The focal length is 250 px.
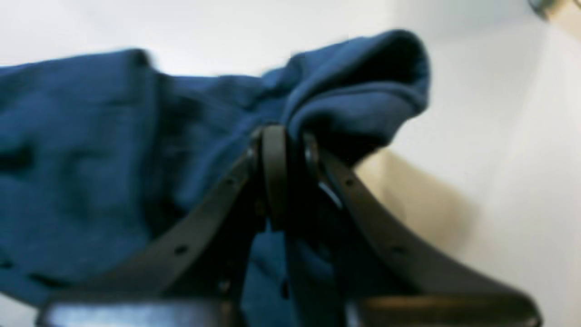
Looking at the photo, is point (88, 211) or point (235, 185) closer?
point (235, 185)

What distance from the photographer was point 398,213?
0.193 m

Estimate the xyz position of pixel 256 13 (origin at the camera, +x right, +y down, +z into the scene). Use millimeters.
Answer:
(-33, -142, 234)

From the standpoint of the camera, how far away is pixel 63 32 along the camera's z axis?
0.221 meters

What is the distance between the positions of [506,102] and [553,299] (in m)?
0.161

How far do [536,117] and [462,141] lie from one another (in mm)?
78

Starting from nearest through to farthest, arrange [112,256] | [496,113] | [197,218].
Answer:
[197,218], [112,256], [496,113]

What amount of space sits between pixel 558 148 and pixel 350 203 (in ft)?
0.844

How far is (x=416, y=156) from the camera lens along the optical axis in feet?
0.674

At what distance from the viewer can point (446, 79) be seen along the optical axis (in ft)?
0.735

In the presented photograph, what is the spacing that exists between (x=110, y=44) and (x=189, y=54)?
0.236 feet

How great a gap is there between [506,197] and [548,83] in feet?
0.411

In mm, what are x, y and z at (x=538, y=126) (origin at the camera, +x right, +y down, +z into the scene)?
(218, -33, 217)

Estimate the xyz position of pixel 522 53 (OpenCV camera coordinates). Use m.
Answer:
(0.223, -0.106, 0.236)

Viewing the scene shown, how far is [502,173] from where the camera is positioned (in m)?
0.204

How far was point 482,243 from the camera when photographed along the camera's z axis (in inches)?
7.49

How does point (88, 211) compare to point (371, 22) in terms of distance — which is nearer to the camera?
point (88, 211)

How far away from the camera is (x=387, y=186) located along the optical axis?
19.8cm

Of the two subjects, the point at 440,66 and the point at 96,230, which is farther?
the point at 440,66

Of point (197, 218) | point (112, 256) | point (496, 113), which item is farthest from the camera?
point (496, 113)

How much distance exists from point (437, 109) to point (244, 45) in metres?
0.181

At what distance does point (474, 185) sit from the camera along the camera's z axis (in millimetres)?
201

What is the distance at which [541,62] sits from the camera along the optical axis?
0.234m
